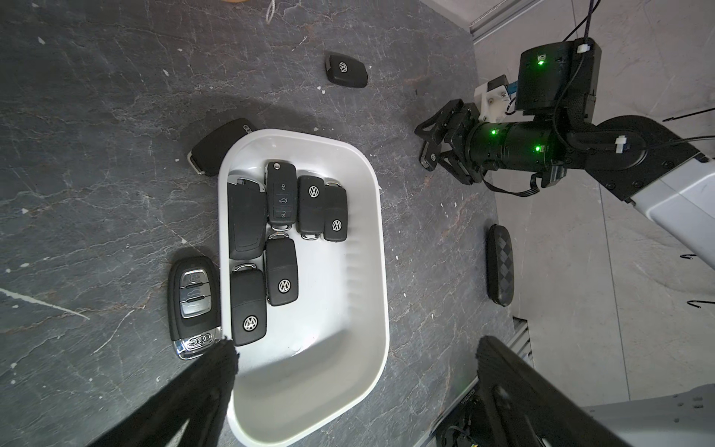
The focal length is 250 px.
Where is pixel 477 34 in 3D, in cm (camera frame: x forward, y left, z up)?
(63.0, -30.4, 42.2)

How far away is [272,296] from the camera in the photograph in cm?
25.2

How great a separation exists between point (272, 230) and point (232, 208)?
0.165 ft

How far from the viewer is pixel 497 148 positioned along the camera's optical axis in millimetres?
320

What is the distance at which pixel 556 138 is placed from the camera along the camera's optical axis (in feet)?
0.90

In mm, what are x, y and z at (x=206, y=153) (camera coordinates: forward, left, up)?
(227, 136, 51)

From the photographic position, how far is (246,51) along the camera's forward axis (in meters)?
0.28

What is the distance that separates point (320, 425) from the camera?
0.22 m

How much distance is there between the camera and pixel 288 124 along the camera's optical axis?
0.981ft

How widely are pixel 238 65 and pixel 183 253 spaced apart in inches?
7.48

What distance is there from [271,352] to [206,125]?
0.22m

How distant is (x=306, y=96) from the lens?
317 mm

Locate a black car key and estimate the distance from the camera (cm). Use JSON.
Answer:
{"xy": [432, 157], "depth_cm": 44.6}

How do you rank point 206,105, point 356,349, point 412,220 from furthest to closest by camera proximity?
1. point 412,220
2. point 356,349
3. point 206,105

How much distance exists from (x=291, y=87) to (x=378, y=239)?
0.661 ft

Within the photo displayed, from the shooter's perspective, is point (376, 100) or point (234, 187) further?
point (376, 100)

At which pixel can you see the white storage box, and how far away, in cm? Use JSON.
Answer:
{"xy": [381, 271], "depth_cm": 28.2}

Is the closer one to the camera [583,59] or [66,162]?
[66,162]

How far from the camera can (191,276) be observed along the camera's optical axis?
0.704 feet
